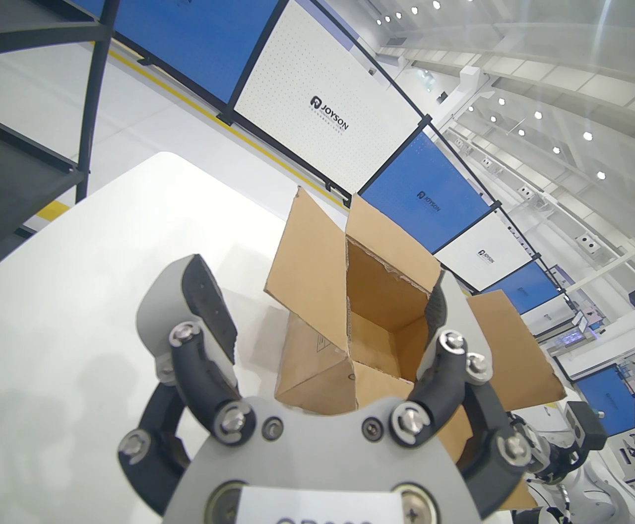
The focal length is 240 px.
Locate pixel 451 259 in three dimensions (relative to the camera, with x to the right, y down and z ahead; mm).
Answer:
(1811, -36, 3321)

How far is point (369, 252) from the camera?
0.458 metres

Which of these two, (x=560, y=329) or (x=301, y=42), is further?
(x=560, y=329)

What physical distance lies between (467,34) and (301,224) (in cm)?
773.8

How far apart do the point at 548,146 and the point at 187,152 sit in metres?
7.635

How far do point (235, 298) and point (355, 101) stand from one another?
2.248m

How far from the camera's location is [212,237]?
43.8cm

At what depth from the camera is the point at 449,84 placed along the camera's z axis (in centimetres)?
521.9

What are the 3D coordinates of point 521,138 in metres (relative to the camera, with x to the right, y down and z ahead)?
(4.949, -3.115, 5.594)

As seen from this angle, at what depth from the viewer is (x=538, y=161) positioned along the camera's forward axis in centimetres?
555.8

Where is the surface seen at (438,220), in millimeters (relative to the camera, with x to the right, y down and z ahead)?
(1419, -520, 2896)

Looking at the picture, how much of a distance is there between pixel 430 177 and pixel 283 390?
2.730 metres

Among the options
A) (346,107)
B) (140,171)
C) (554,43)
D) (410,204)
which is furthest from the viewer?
(554,43)

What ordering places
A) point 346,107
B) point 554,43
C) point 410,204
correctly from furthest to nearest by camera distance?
point 554,43 → point 410,204 → point 346,107

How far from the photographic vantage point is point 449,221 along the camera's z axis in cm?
290.6

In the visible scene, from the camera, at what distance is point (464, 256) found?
10.767 feet

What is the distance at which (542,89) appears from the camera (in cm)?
447.4

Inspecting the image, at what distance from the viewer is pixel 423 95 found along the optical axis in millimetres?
5287

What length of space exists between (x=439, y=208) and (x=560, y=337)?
4.373 meters

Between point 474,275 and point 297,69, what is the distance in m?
3.464

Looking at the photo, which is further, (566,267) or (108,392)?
(566,267)

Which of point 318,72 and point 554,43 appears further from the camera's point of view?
point 554,43

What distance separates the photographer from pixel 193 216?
439 millimetres
